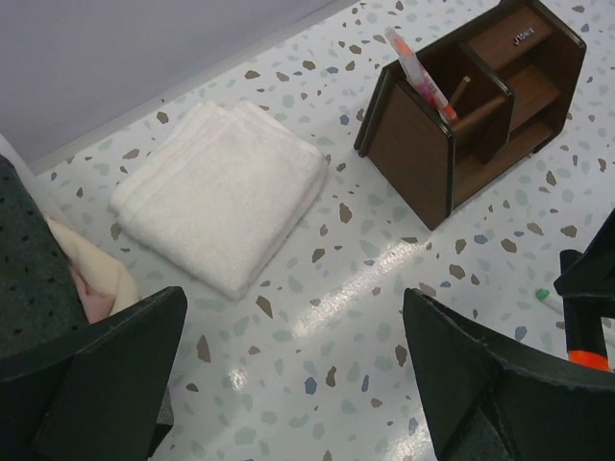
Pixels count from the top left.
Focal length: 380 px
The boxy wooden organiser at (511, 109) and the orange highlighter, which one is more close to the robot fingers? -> The orange highlighter.
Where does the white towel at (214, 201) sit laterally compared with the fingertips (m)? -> Left: 0.095 m.
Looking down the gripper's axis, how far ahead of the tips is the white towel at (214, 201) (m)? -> 0.210 m.
